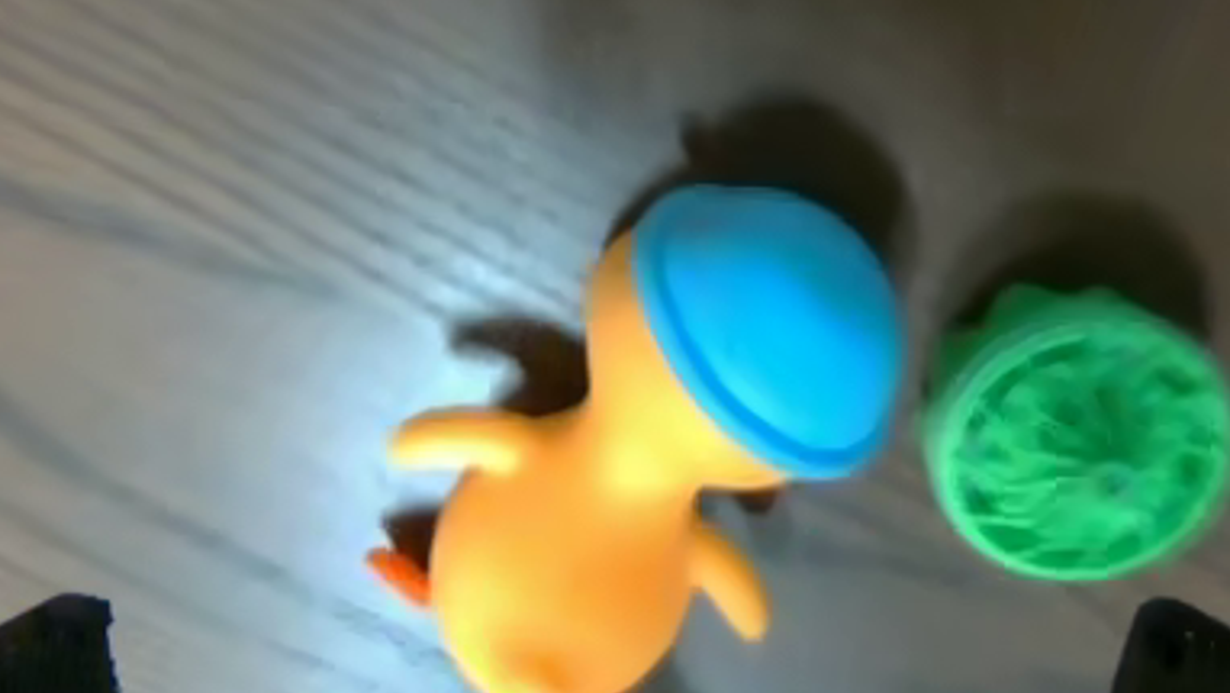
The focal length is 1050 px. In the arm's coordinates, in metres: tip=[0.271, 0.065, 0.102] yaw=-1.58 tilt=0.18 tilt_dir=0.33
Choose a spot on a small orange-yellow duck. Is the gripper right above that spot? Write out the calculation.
Small orange-yellow duck: at (745, 352)
Going straight down, the gripper lands at: (624, 362)
Gap right in the picture ≈ 0.019 m
Gap up in the picture ≈ 0.005 m
Picture right, in the arm's axes = (cos(yaw), sin(yaw)) = (cos(-1.58), sin(-1.58)) = (-0.009, -1.000)
Picture up, in the arm's axes = (-sin(yaw), cos(yaw)) = (1.000, -0.009)
Move = gap right × picture right + gap up × picture up = 0.019 × (-0.009, -1.000) + 0.005 × (1.000, -0.009) = (0.005, -0.019) m
Target = tip + move = (0.271, 0.065) + (0.005, -0.019) = (0.276, 0.046) m
Distance to move = √(0.005² + (-0.019)²) = 0.01965 m
Lined up (within 0.02 m)? 0.01965 < 0.02, so yes
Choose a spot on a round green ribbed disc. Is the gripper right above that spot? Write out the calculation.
Round green ribbed disc: at (1083, 443)
Going straight down, the gripper lands at: (624, 362)
Gap right in the picture ≈ 0.080 m
Gap up in the picture ≈ -0.017 m
Picture right, in the arm's axes = (cos(yaw), sin(yaw)) = (cos(-1.58), sin(-1.58)) = (-0.009, -1.000)
Picture up, in the arm's axes = (-sin(yaw), cos(yaw)) = (1.000, -0.009)
Move = gap right × picture right + gap up × picture up = 0.080 × (-0.009, -1.000) + (-0.017) × (1.000, -0.009) = (-0.018, -0.080) m
Target = tip + move = (0.271, 0.065) + (-0.018, -0.080) = (0.253, -0.015) m
Distance to move = √((-0.018)² + (-0.080)²) = 0.082 m
Lined up (within 0.02 m)? 0.082 ≥ 0.02, so no
